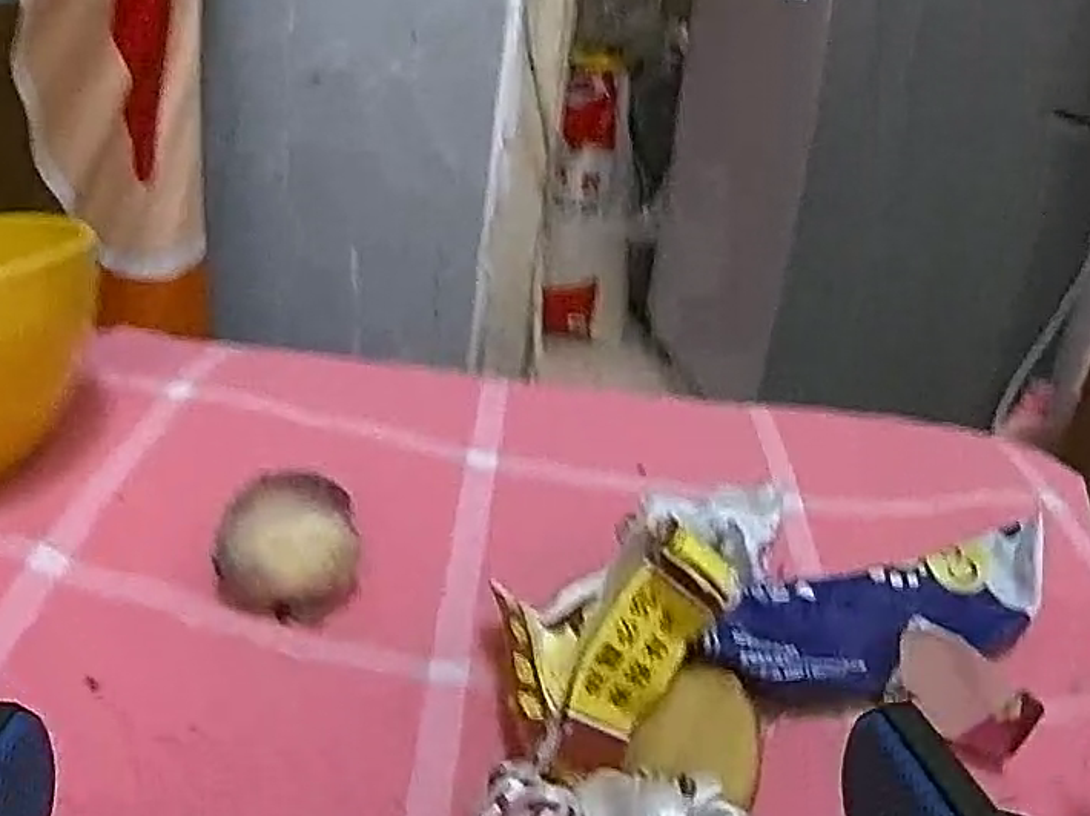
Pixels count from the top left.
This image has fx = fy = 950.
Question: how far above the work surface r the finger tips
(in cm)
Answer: 5.8cm

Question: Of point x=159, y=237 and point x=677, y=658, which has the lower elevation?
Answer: Point x=159, y=237

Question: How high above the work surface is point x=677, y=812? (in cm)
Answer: 2.7cm

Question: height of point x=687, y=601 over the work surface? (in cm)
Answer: 3.5cm

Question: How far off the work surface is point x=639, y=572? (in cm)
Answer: 4.1cm

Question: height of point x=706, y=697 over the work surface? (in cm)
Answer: 1.5cm

